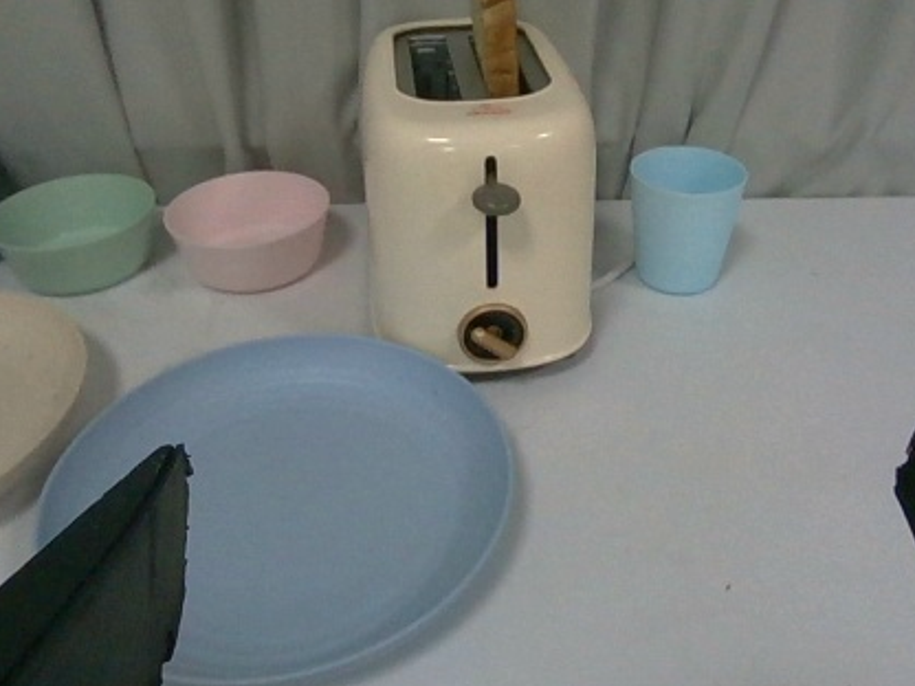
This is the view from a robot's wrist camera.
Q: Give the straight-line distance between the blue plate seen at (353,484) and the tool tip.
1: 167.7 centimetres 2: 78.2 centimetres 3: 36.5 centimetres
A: 3
